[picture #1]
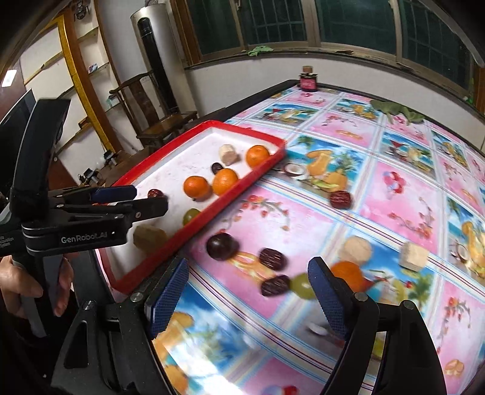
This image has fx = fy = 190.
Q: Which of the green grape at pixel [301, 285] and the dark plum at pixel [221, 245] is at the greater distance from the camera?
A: the dark plum
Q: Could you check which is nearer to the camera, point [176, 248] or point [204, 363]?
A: point [204, 363]
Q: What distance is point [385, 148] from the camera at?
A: about 257 mm
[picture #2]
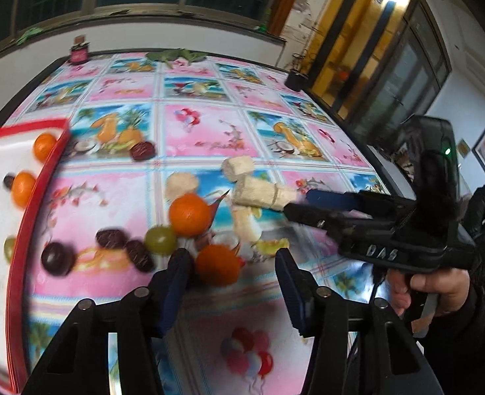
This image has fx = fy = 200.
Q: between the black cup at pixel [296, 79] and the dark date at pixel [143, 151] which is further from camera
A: the black cup
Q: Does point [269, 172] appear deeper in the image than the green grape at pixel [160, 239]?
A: yes
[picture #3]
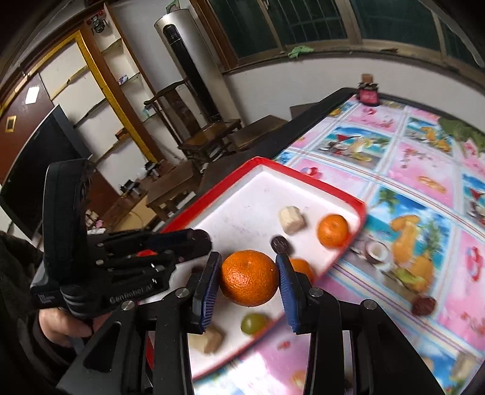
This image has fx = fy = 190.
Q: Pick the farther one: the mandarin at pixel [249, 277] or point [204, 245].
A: point [204, 245]
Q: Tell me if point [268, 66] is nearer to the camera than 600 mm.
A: no
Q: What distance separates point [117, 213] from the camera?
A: about 1457 mm
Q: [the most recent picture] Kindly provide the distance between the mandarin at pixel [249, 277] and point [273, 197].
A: about 179 mm
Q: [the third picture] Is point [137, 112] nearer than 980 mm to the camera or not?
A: no
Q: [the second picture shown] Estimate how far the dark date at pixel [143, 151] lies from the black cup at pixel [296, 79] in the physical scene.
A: about 525 mm
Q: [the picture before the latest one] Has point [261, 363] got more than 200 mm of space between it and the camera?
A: no
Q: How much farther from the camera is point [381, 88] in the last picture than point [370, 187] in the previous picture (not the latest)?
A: 408 mm
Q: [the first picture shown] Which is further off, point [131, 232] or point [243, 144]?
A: point [243, 144]
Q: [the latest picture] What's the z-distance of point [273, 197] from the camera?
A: about 268 mm
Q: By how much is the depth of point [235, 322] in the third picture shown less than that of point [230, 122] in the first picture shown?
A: 238 mm
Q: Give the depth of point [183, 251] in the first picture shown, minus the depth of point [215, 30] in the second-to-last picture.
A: -763 mm
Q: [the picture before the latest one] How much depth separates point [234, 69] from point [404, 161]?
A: about 2081 mm
